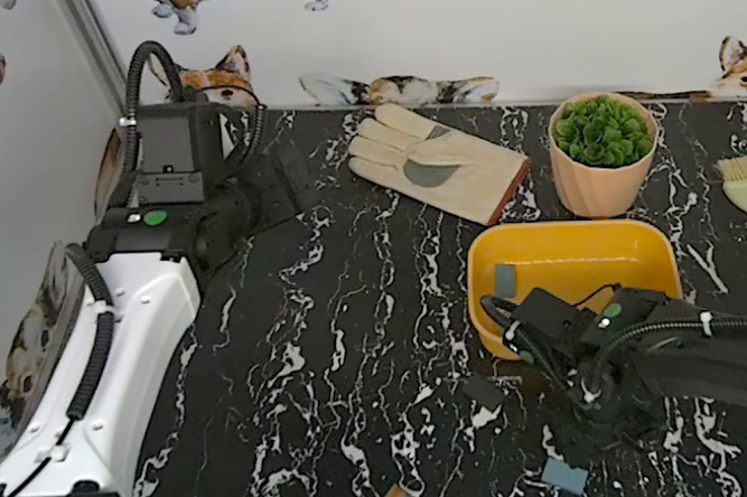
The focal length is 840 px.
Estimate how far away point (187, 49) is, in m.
1.175
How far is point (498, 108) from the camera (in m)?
1.247
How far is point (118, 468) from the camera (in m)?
0.457
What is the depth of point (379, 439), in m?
0.916
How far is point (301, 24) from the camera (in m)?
1.162
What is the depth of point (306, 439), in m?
0.916
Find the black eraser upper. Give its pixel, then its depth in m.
(478, 386), 0.960 m
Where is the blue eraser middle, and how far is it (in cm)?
(562, 475), 88.8 cm
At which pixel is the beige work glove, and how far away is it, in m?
(399, 149), 1.174 m
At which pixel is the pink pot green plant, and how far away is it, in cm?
(603, 146), 104.3 cm
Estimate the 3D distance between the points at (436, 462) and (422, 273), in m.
0.247
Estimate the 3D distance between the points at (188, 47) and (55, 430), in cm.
81.2
